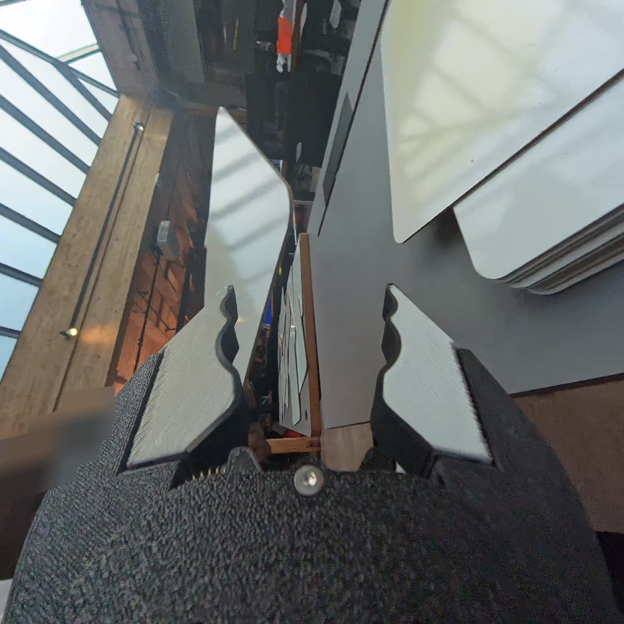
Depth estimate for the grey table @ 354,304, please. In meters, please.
0.531m
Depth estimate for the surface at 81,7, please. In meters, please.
4.774m
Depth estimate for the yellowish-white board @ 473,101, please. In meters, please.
0.201m
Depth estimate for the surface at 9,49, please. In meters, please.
4.201m
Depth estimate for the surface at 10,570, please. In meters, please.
2.865m
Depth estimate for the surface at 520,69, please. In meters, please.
0.165m
